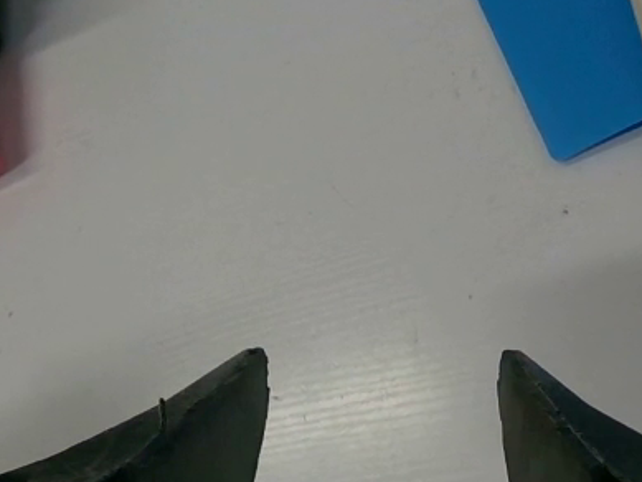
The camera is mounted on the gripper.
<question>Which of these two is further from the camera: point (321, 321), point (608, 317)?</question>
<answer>point (321, 321)</answer>
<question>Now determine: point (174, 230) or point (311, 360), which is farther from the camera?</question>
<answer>point (174, 230)</answer>
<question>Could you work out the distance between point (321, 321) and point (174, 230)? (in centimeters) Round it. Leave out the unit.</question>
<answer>11</answer>
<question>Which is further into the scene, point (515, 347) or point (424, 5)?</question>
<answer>point (424, 5)</answer>
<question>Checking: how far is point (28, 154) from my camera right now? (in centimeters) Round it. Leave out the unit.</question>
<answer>44</answer>
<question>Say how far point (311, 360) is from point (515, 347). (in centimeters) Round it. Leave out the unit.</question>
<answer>10</answer>
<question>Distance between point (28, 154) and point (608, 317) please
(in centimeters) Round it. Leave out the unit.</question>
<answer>36</answer>
